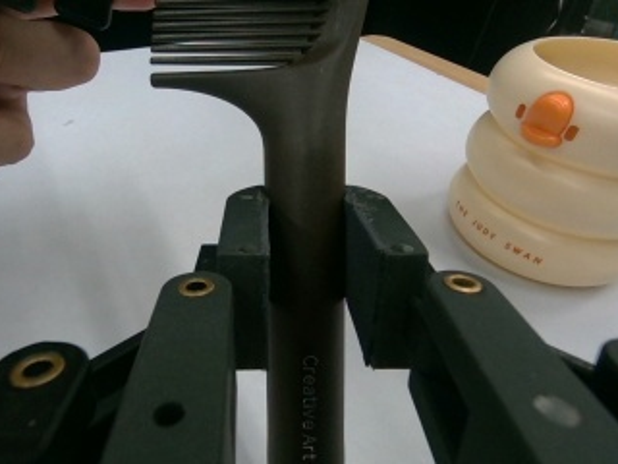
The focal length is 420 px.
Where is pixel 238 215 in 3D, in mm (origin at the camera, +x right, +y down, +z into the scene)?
(-15, -4, 91)

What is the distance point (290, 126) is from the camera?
9.6cm

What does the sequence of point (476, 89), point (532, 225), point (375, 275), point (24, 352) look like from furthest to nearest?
point (476, 89) → point (532, 225) → point (375, 275) → point (24, 352)

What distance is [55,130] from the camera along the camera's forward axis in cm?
30.4

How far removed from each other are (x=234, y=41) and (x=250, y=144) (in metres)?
0.22

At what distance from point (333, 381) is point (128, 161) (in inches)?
9.26

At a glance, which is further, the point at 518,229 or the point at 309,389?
the point at 518,229

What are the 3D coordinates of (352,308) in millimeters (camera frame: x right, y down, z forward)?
(10, 17, 96)

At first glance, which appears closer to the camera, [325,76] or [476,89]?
[325,76]

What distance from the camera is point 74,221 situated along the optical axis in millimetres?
229

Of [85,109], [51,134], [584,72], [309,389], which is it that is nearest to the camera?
[309,389]

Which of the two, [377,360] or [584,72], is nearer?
[377,360]

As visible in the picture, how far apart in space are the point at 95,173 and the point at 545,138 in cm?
25.2

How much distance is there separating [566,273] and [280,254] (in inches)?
6.81

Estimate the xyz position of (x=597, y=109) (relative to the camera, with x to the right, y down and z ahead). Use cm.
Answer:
(10.9, -4.7, 16.8)

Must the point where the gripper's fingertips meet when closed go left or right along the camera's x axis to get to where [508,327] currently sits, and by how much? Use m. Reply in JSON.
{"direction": "right", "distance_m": 0.031}

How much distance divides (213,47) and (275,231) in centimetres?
4.5

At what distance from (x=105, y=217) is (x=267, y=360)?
0.19 metres

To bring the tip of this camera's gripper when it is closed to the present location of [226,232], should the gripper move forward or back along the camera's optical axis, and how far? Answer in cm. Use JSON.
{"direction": "back", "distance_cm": 3.0}

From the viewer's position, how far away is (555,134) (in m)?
0.18

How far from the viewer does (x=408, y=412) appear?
16.6cm

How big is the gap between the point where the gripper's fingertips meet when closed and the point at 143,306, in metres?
0.11

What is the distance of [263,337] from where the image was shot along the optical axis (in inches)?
3.15

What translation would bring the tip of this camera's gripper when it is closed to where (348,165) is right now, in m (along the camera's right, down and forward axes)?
(0.028, -0.054, 0.188)

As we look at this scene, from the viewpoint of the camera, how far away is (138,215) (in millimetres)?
238

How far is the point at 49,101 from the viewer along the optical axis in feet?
1.11

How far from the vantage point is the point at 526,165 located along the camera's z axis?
196mm
